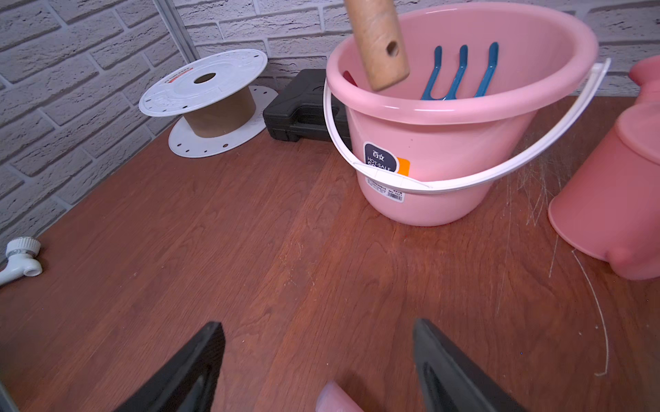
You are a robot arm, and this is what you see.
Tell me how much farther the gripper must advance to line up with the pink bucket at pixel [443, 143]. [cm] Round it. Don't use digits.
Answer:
Eleven centimetres
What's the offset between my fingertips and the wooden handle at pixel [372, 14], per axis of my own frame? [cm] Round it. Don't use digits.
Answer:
Right by three centimetres; up by twelve centimetres; forward by ten centimetres
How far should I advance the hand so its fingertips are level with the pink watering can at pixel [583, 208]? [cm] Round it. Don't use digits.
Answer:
Fifteen centimetres
